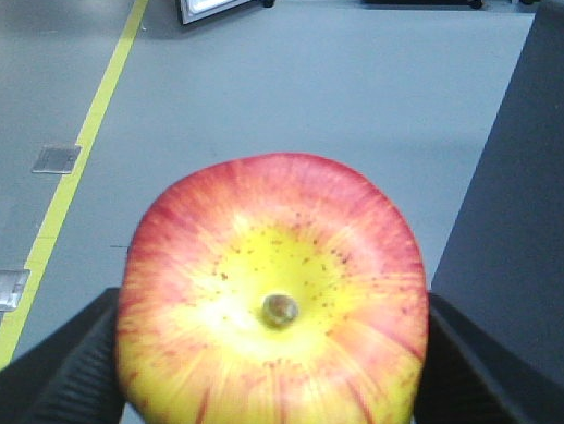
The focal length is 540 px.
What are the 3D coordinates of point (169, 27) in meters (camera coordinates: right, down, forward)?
(-0.433, -0.708, 2.043)

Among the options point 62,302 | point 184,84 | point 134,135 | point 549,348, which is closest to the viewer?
point 549,348

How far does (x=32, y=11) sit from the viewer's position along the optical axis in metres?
2.139

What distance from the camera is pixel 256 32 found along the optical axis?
201.6 cm

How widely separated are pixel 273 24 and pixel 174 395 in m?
2.106

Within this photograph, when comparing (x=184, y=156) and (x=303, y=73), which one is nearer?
(x=184, y=156)

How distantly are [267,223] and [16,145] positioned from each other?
1.741 metres

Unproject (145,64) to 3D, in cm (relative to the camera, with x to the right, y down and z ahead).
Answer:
(-48.6, -52.3, 189.3)

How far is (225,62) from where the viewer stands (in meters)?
1.893

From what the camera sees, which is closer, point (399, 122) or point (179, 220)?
point (179, 220)

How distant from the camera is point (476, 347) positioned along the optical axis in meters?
0.099

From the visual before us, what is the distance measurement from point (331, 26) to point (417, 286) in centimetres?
205.5

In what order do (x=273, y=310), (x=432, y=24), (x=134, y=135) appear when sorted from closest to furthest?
1. (x=273, y=310)
2. (x=134, y=135)
3. (x=432, y=24)

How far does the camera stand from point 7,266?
135.8 cm

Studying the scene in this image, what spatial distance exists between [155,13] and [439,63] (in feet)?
3.642

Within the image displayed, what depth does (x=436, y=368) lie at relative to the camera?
0.106m

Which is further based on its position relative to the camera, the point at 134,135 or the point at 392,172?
the point at 134,135

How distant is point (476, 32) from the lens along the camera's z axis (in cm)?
198.6

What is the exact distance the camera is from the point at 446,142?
162.2 centimetres

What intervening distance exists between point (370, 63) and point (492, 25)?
52.8 centimetres

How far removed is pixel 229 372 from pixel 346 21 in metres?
2.120

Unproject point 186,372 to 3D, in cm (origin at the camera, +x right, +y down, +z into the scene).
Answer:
(-1.5, 2.4, 8.3)

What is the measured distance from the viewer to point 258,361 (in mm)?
98
